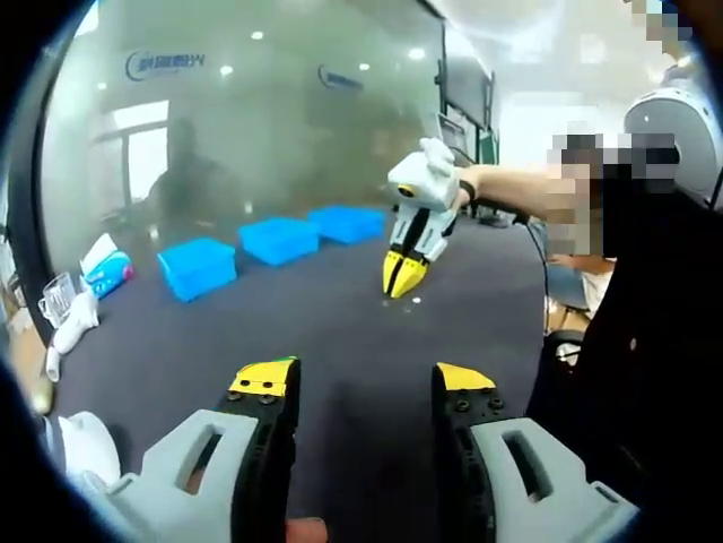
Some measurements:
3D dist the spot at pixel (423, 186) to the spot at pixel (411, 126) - 1.044 m
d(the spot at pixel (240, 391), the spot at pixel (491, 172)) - 0.377 m
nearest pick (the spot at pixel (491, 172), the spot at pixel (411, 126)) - The spot at pixel (491, 172)
